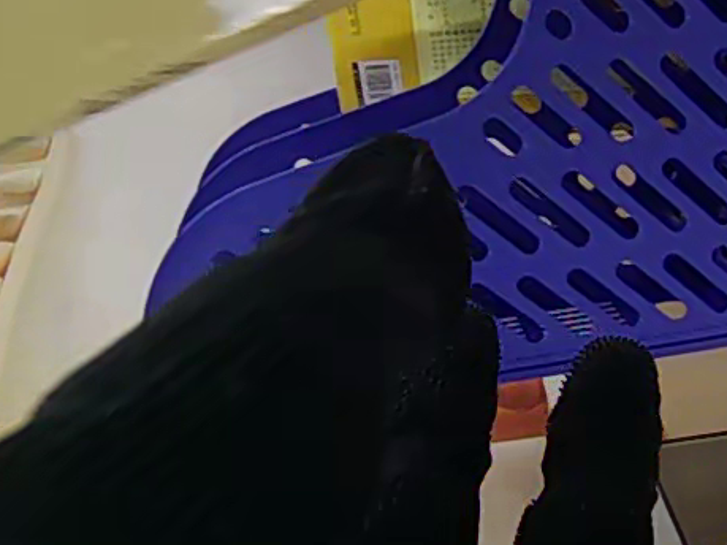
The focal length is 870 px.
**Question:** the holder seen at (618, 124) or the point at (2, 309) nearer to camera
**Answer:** The holder seen at (618, 124)

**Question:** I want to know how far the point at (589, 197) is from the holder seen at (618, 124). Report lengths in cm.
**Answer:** 4cm

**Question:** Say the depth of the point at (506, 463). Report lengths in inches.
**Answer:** 25in

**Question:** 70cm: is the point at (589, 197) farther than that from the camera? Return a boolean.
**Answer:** False

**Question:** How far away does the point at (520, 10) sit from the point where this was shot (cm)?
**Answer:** 38cm

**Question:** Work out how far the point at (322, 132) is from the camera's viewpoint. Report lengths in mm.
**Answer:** 405mm

